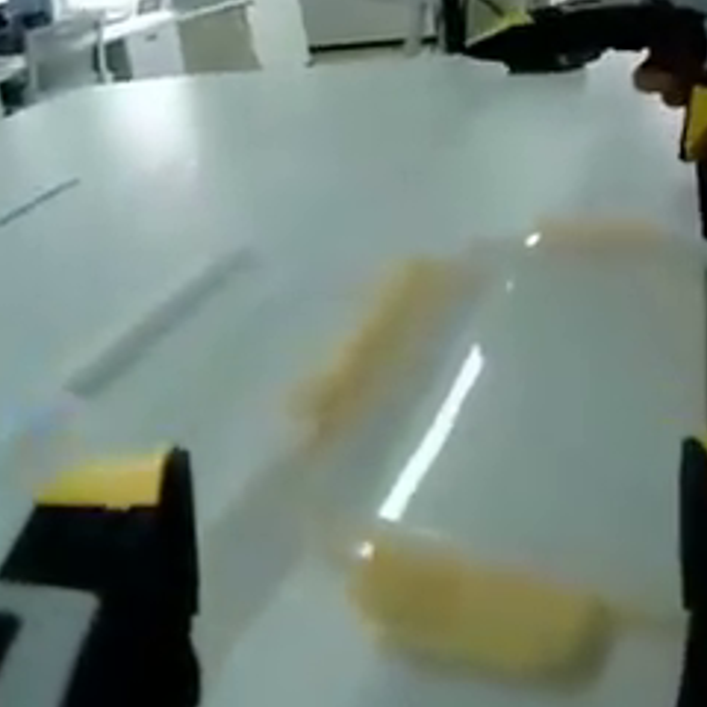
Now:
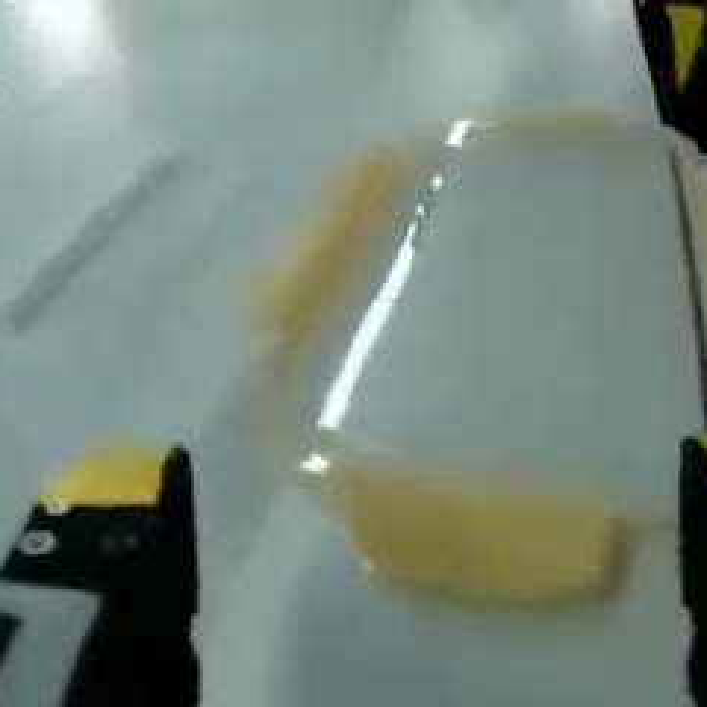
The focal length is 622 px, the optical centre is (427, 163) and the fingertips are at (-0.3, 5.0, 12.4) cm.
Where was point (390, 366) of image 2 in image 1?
[418, 458]
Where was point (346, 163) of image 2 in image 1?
[395, 269]
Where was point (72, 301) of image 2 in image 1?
[136, 378]
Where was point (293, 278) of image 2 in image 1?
[335, 373]
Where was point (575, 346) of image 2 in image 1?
[592, 447]
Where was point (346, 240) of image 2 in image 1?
[389, 340]
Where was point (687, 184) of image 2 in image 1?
out of view
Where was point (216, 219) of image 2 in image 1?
[276, 315]
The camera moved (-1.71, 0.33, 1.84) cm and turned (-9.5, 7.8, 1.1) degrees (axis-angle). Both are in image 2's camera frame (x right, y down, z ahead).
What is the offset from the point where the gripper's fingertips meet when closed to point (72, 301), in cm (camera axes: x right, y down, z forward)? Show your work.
Same point in image 1: (136, 378)
Lens distortion: too large to triangulate
Depth: about 22.8 cm
Right of the camera: about -15.1 cm
Down from the camera: about 5.9 cm
Offset = (right, down, depth) - fingertips = (-15.1, 5.9, 22.8) - (-0.3, 5.0, 12.4) = (-14.8, 0.9, 10.4) cm
Between the fingers? no
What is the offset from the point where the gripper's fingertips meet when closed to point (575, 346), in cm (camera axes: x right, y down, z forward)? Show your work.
Same point in image 1: (592, 447)
Lens distortion: too large to triangulate
Depth: about 19.1 cm
Right of the camera: about 4.8 cm
Down from the camera: about 5.9 cm
Offset = (right, down, depth) - fingertips = (4.8, 5.9, 19.1) - (-0.3, 5.0, 12.4) = (5.1, 0.9, 6.7) cm
Between the fingers? no
